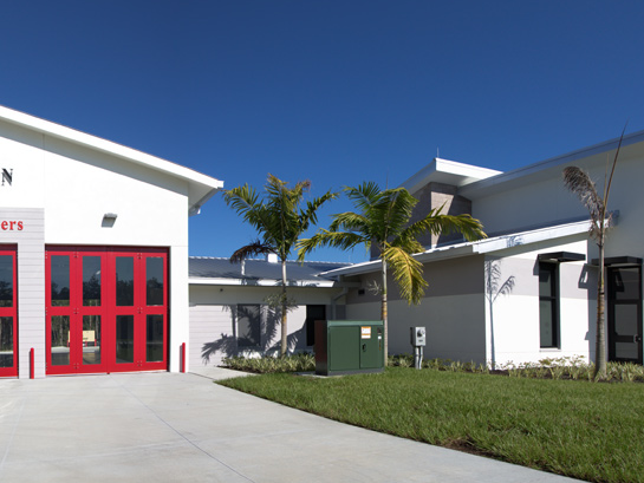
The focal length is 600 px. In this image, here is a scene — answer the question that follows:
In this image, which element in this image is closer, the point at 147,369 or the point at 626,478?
the point at 626,478

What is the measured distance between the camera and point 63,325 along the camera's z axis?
14.8 m

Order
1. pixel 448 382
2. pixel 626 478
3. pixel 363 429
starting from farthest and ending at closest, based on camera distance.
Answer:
pixel 448 382
pixel 363 429
pixel 626 478

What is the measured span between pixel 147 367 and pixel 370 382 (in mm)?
6344

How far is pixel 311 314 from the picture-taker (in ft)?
75.7

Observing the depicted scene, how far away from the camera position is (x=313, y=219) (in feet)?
58.6

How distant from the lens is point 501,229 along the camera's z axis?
23748 mm

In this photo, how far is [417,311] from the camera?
2047 cm

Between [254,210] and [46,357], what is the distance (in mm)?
7126

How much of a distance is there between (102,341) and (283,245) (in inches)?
229

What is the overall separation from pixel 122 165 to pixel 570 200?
1426cm

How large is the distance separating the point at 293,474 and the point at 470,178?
19.2 metres

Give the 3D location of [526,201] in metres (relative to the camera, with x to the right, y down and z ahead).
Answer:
(6.74, -1.41, 22.91)

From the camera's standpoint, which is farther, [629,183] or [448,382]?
[629,183]

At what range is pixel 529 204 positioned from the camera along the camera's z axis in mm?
22736

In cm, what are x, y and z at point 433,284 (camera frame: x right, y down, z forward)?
(322, 131, 1993)

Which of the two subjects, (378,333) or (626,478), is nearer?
(626,478)

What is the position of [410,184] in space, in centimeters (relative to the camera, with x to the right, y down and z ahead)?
(319, -221, 2468)

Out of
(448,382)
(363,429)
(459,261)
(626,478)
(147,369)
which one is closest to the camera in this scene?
(626,478)

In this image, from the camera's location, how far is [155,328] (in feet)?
52.9

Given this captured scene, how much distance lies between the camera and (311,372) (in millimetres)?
15719

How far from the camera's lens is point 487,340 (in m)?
18.0

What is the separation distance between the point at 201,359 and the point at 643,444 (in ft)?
46.5
